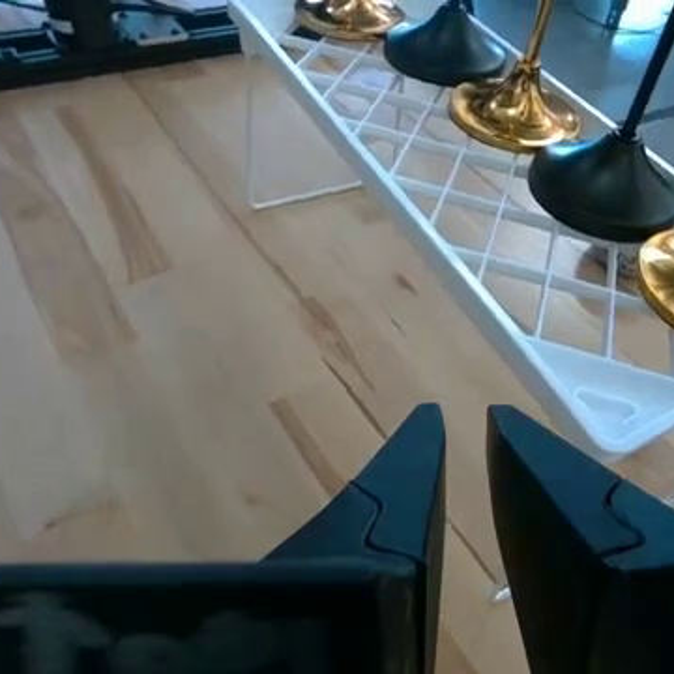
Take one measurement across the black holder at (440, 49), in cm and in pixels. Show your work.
Physical span ≈ 5.0 cm
Edge pixels: (401, 72), (484, 32)
Span in pixels = √((484 − 401)² + (72 − 32)²) = 92 px
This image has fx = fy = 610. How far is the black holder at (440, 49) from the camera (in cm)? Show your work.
Depth = focal length × physical span ÷ span in pixels = 610 × 5.0 ÷ 92 = 33.2 cm
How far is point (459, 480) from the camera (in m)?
0.331
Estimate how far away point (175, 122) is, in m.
0.528
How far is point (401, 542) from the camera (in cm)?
6.2
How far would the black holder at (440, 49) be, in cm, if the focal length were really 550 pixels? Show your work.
Depth = focal length × physical span ÷ span in pixels = 550 × 5.0 ÷ 92 = 29.9 cm
